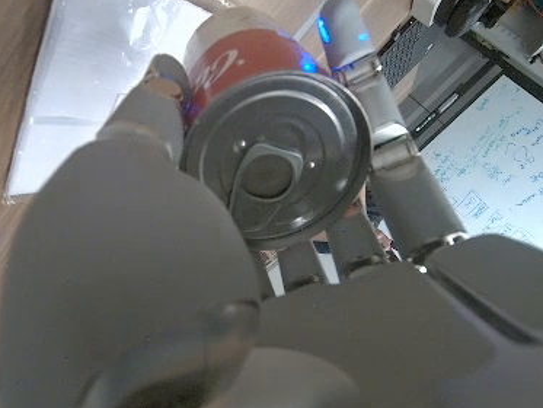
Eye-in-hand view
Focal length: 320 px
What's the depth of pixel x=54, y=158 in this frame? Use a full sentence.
The depth of pixel x=54, y=158 is 0.29 m.
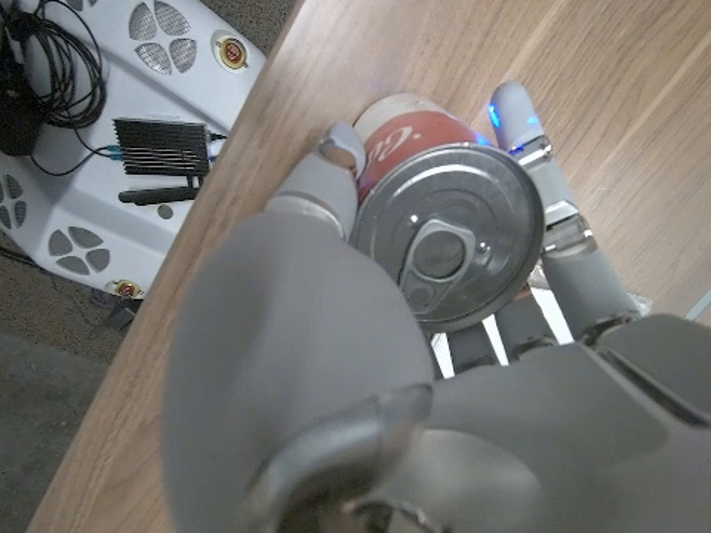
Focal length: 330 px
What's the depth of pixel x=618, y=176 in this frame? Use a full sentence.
The depth of pixel x=618, y=176 is 0.24 m.
